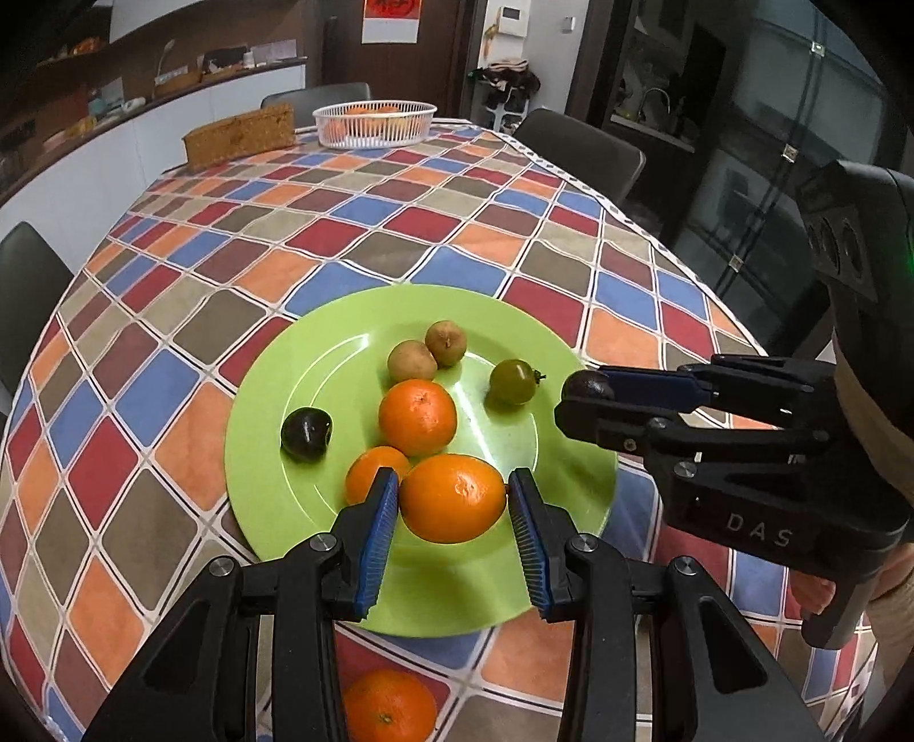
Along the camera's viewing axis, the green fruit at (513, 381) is 19.8 centimetres out.
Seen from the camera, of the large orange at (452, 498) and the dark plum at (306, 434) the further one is the dark plum.
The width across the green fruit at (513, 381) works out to 2.8 centimetres.
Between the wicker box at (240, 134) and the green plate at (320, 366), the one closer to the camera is the green plate.
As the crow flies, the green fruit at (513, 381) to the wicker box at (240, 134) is 76.6 centimetres.
